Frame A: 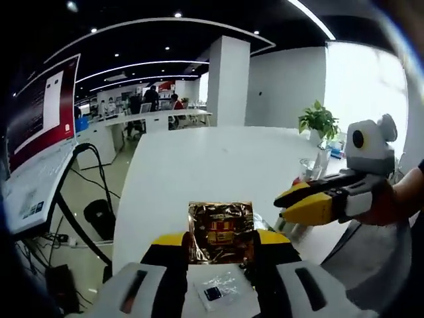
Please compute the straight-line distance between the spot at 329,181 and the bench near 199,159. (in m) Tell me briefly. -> ~0.507 m
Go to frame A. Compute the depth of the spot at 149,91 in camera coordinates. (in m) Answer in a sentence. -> Its depth is about 3.268 m.
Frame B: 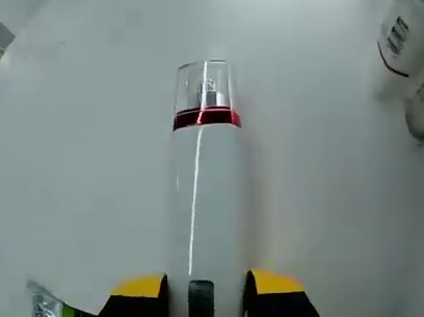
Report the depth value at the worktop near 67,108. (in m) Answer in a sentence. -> The camera is 0.204 m from the worktop near 67,108.
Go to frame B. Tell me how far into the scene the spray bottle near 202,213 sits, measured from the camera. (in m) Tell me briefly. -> Looks like 0.098 m.
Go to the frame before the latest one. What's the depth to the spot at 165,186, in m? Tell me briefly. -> Estimated at 0.405 m.
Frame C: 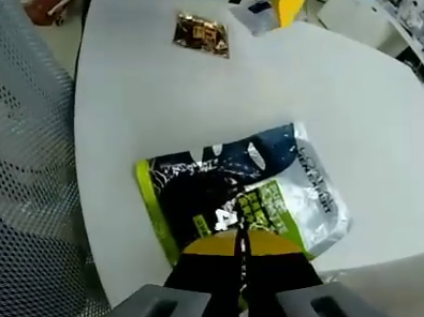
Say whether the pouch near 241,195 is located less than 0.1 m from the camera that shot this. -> no
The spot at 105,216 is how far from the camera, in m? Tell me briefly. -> Around 0.130 m.
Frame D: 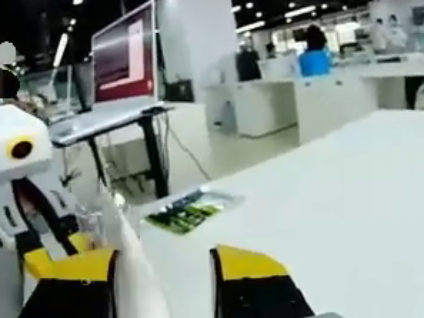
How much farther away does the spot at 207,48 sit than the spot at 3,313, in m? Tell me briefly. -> By about 3.968 m.
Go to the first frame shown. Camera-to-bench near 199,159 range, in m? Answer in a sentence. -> It's about 0.583 m away.
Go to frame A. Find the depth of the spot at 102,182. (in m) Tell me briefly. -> Depth: 1.535 m.
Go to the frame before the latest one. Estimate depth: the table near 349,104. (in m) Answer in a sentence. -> The table near 349,104 sits about 0.273 m away.
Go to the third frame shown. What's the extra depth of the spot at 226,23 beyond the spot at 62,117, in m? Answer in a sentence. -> The gap is 0.113 m.
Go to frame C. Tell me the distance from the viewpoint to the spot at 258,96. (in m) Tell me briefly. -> Roughly 0.213 m.
